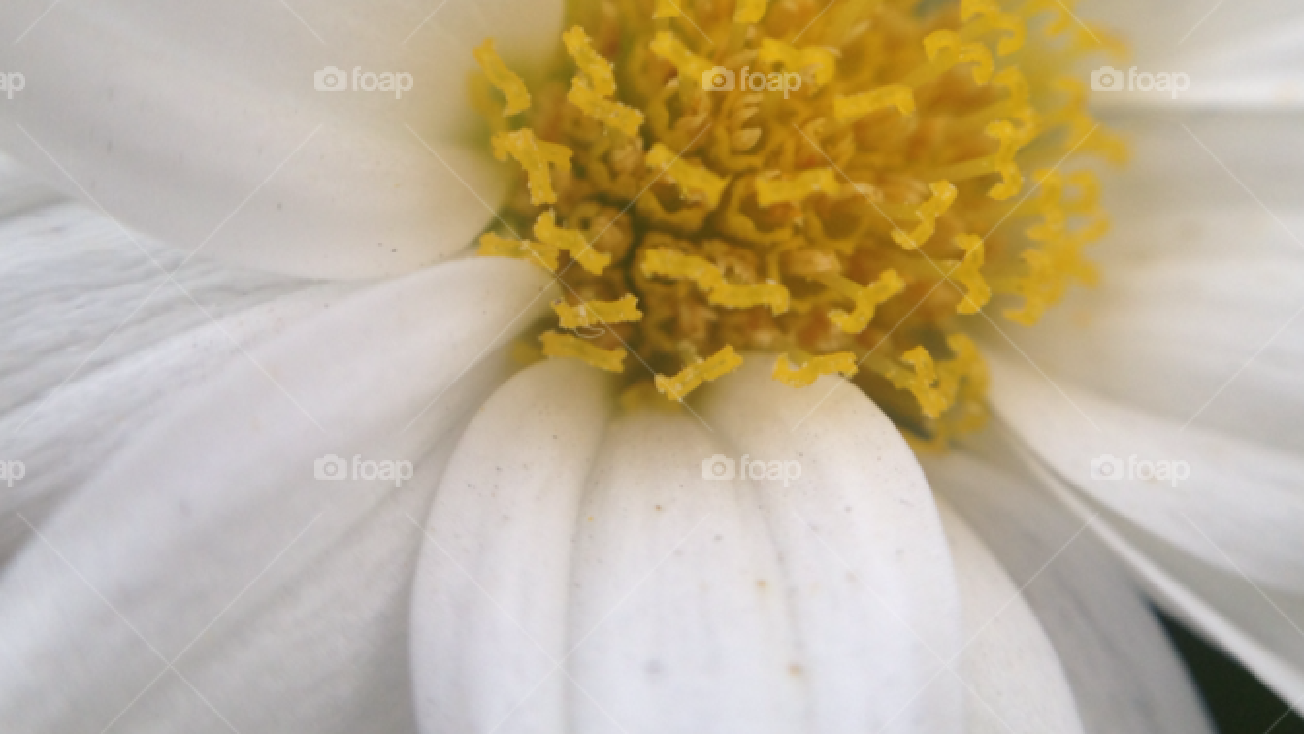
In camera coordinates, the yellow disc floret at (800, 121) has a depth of 3.9 centimeters.
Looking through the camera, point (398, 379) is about 3.1 centimeters away.
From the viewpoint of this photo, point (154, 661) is 2.9 centimeters away.
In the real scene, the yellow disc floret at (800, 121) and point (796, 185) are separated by 0.2 centimeters, point to point.
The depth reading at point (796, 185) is 3.8 centimeters.
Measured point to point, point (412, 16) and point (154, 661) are 1.3 centimeters apart.
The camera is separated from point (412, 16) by 3.4 centimeters.
